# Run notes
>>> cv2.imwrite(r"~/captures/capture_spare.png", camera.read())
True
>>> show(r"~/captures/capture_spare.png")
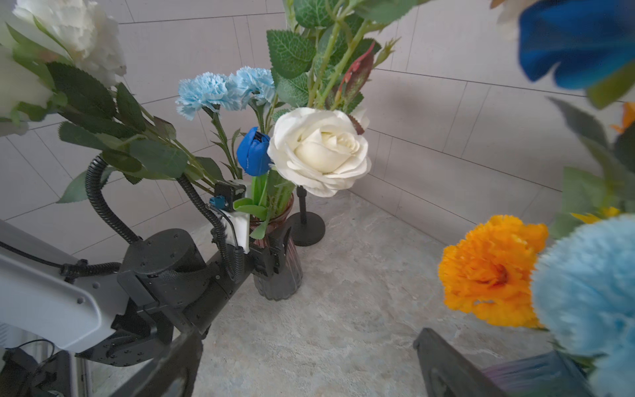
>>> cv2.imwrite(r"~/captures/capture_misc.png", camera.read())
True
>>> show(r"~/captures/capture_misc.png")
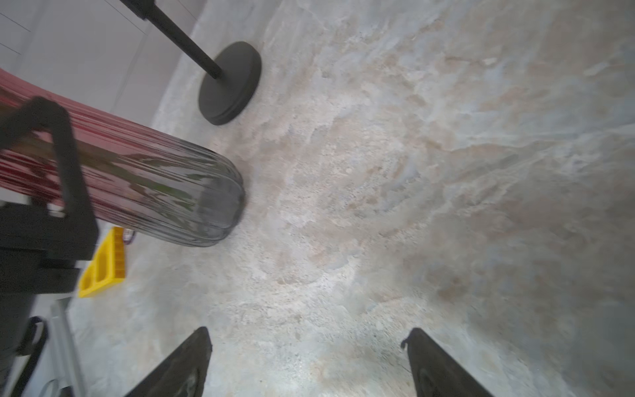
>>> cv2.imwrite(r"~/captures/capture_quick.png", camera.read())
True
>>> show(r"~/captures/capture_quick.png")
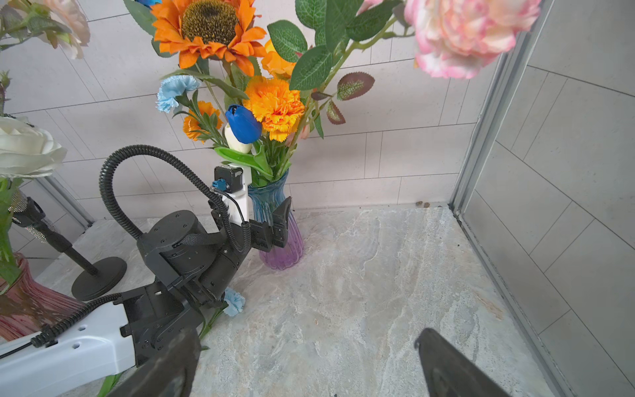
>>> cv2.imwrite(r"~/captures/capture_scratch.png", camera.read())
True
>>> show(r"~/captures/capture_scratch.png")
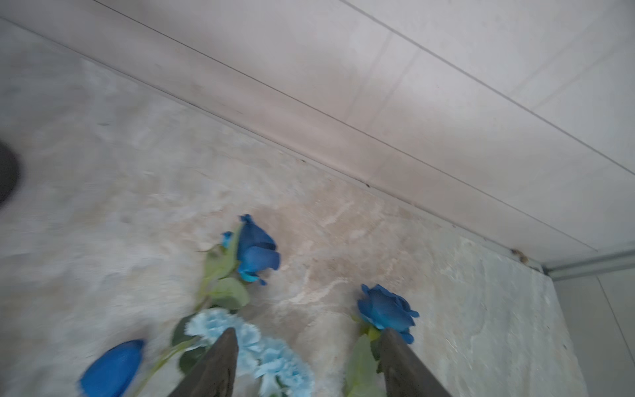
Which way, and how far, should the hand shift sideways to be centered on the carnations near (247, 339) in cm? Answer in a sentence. Taken left-right from the claw, the carnations near (247, 339) are located 6.1 cm left.
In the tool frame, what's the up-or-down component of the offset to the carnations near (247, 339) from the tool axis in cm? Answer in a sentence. In the eye-in-hand camera, the up/down gap between the gripper's aim and the carnations near (247, 339) is 11.2 cm down.
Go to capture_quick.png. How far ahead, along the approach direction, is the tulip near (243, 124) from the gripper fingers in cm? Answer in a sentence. Along where the gripper points, the separation between its tips and the tulip near (243, 124) is 21.6 cm.
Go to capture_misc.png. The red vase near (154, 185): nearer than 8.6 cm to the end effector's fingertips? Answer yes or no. No.
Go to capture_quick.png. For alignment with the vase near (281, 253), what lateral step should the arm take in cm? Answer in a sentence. The left/right gap between the gripper fingers and the vase near (281, 253) measures 6.6 cm left.
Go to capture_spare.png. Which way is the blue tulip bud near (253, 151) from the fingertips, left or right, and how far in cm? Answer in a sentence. To be in line with the blue tulip bud near (253, 151), the fingertips should slide 5.2 cm left.
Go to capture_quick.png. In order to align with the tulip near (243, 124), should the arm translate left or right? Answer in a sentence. Horizontally, the tulip near (243, 124) is offset from the gripper to the left.
